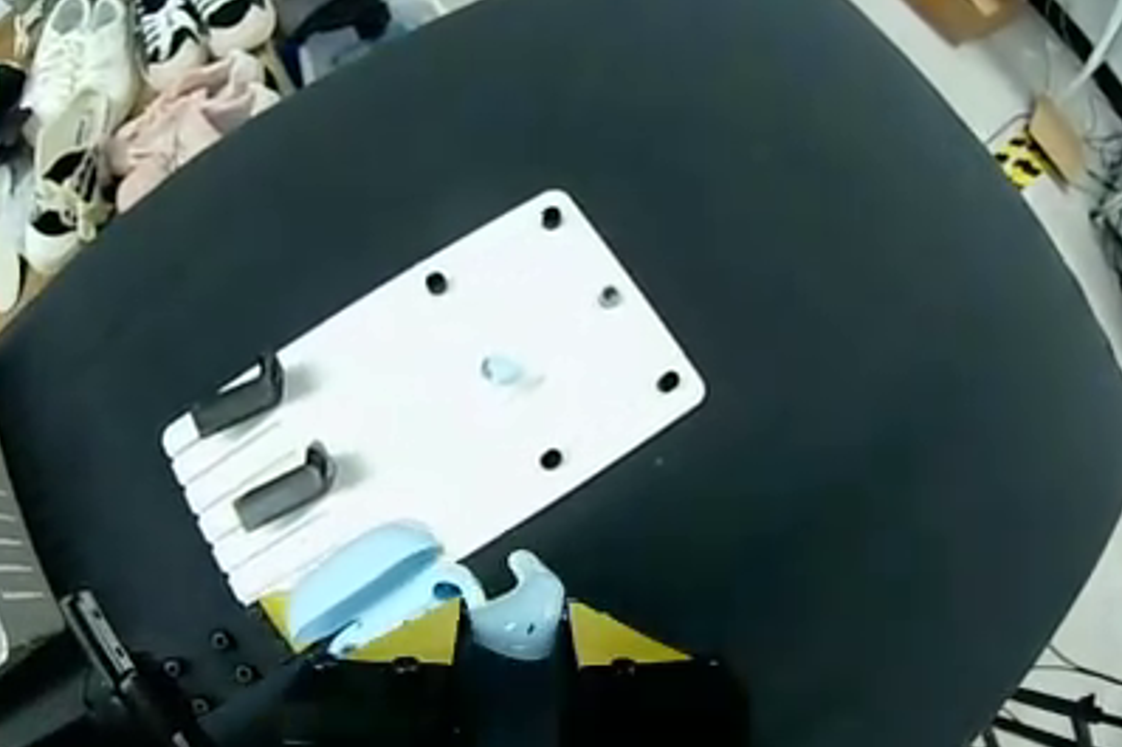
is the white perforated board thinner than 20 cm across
yes
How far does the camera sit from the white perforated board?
It's 32.8 cm away.
